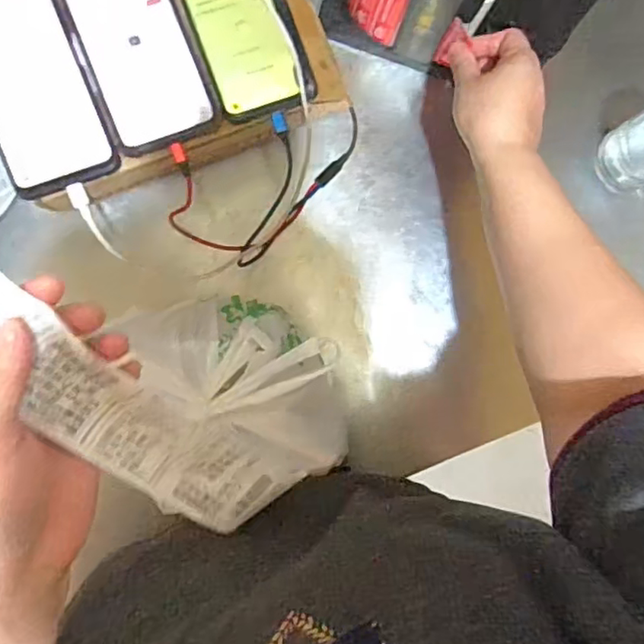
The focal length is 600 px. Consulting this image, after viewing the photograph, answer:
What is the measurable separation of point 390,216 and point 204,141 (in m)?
0.186

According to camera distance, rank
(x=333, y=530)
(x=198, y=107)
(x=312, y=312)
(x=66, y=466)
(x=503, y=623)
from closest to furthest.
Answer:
1. (x=503, y=623)
2. (x=66, y=466)
3. (x=333, y=530)
4. (x=198, y=107)
5. (x=312, y=312)

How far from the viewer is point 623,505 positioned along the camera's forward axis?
0.876 ft

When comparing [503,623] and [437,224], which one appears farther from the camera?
[437,224]

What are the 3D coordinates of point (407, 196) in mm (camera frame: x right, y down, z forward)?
(81, -119, 562)

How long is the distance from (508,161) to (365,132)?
0.565ft

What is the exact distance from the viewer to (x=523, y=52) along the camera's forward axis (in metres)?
0.455

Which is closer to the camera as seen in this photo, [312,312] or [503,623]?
[503,623]

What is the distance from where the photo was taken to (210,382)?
425mm

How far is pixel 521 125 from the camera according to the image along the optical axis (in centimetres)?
44.3

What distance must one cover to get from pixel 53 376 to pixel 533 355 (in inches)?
11.30

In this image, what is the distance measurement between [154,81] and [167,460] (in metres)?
0.281

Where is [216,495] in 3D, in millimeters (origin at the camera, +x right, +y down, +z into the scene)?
(-62, 103, 367)

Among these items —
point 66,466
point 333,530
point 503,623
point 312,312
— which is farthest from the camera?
point 312,312

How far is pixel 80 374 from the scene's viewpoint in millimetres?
309

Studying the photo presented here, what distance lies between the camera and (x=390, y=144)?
56.2cm

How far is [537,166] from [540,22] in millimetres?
175

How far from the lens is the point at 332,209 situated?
558mm

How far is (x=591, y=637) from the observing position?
21.4 centimetres

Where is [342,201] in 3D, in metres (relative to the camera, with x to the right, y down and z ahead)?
(0.020, -0.113, 0.559)

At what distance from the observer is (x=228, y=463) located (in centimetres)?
36.8

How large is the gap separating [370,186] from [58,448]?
36.8 cm

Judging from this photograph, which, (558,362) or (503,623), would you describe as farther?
(558,362)
